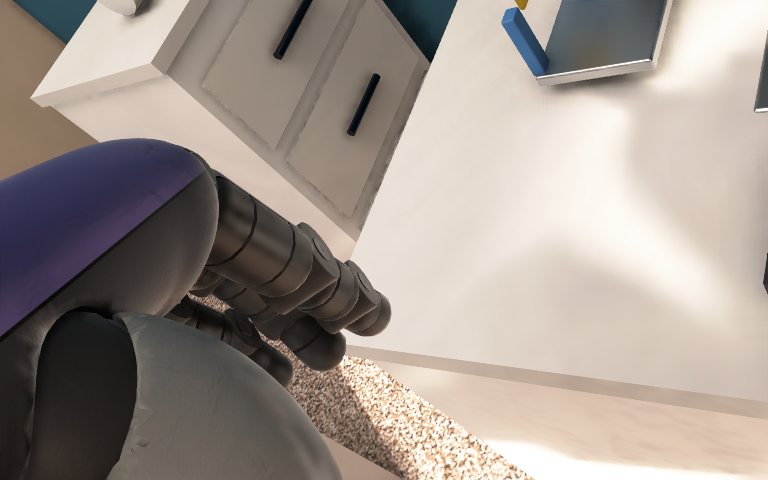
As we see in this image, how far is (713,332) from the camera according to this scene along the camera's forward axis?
0.43 m

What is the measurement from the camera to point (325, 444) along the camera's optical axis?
150mm

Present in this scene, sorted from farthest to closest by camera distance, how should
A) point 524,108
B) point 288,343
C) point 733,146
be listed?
point 524,108 → point 733,146 → point 288,343

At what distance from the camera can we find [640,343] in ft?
1.47

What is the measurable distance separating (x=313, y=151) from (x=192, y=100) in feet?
0.94

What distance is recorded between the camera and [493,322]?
1.712ft

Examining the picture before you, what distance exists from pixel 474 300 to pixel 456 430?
1034mm

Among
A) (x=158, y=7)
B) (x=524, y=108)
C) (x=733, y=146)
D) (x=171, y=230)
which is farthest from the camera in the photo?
(x=158, y=7)

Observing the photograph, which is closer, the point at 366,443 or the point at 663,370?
the point at 663,370

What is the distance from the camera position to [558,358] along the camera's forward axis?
18.73 inches

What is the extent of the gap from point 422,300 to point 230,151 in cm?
90.4

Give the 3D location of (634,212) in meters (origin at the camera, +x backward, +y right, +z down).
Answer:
(-0.503, 0.177, -0.019)

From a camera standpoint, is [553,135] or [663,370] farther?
[553,135]

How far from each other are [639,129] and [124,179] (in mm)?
459

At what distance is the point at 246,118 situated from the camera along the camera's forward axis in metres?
1.33

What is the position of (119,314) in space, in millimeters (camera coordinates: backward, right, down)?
(-135, -50, 14)

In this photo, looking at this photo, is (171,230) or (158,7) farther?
(158,7)

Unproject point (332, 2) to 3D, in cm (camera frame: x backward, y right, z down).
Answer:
(-149.7, -10.9, -50.0)

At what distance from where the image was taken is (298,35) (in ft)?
4.67

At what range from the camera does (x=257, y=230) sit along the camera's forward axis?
0.785 feet

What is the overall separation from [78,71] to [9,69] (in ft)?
4.17

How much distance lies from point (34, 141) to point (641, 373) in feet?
8.22

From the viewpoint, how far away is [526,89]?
0.64 metres
